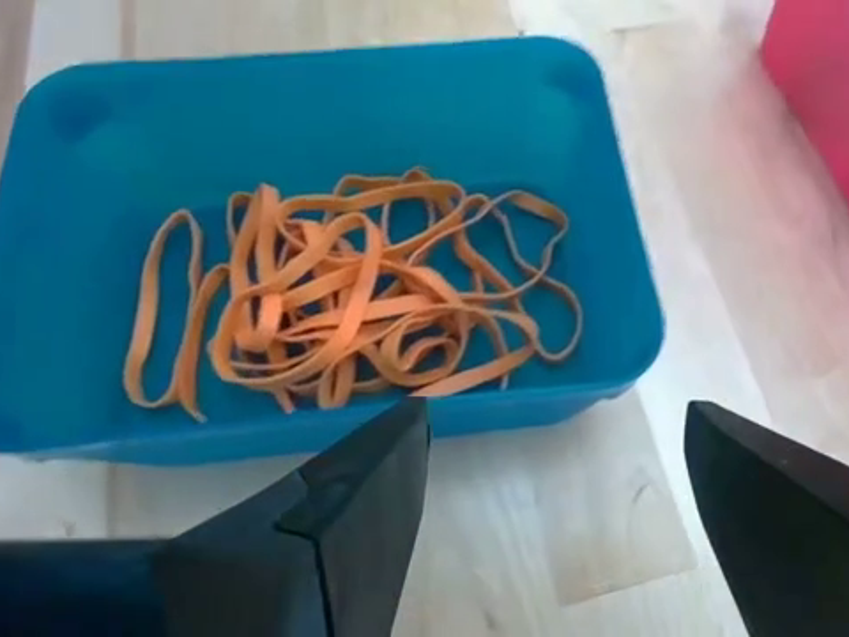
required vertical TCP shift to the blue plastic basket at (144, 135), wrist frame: 47 millimetres up
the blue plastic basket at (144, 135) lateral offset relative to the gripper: 142 millimetres to the left
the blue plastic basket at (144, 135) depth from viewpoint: 206 millimetres
